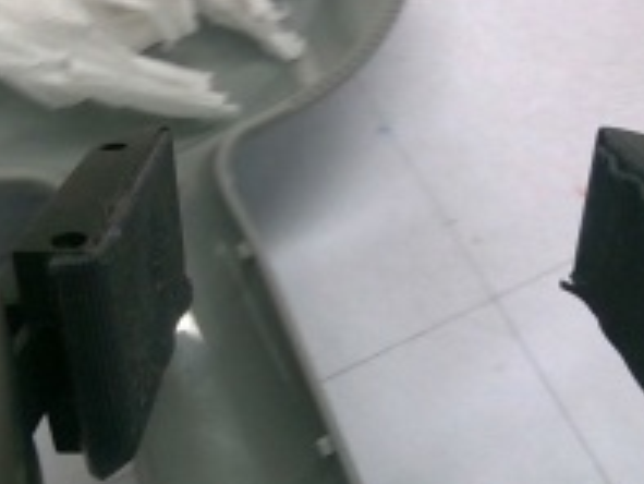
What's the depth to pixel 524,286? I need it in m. 0.155
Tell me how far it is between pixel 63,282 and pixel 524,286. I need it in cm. 11.0
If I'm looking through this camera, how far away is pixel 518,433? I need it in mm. 140
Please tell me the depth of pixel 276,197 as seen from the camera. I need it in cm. 15.7
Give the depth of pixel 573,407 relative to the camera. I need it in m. 0.143
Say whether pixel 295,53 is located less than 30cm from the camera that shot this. yep
